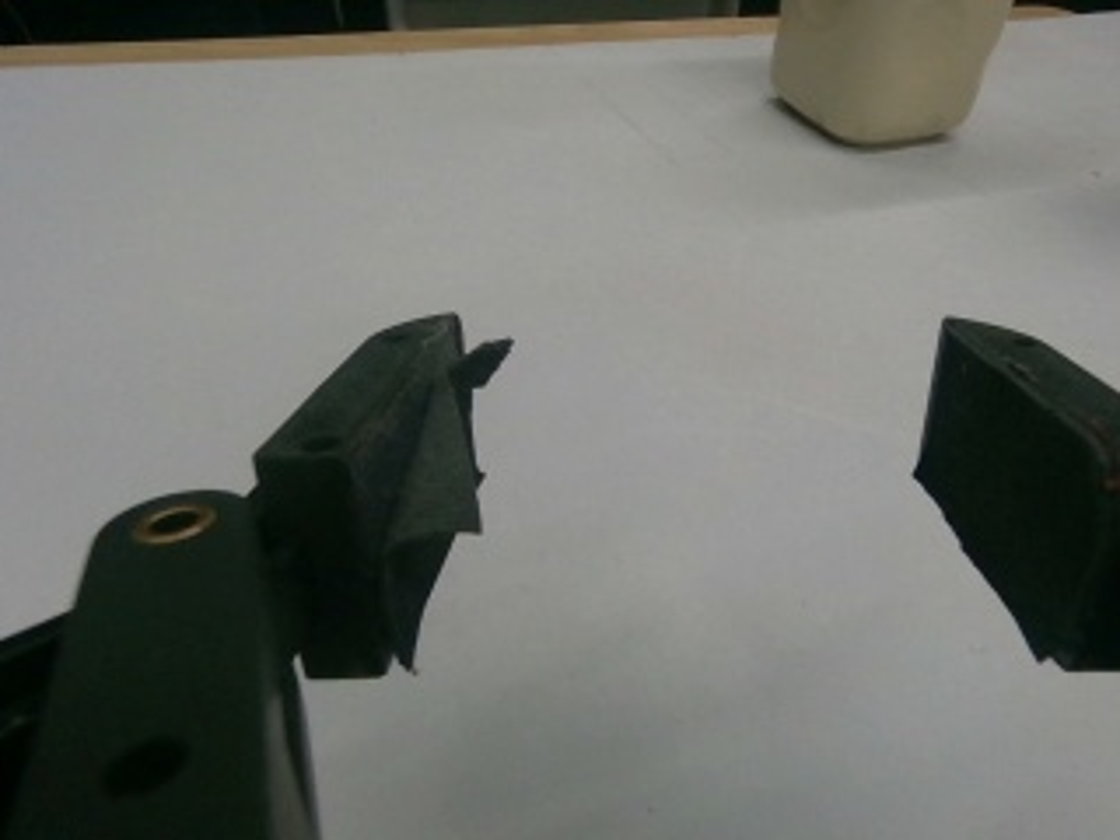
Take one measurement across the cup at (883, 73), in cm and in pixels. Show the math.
True size ≈ 9.5 cm
Edges: (771, 73), (981, 73)
Size in pixels = 981 − 771 = 210 px
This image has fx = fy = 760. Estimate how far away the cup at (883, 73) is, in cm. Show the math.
Distance from the camera = focal length × true size / size in pixels = 760 × 9.5 / 210 = 34.4 cm
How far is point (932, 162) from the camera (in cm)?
34.9
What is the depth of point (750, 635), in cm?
15.7
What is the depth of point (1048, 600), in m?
0.086
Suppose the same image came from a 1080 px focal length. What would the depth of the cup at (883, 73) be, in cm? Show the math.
Distance from the camera = focal length × true size / size in pixels = 1080 × 9.5 / 210 = 48.9 cm
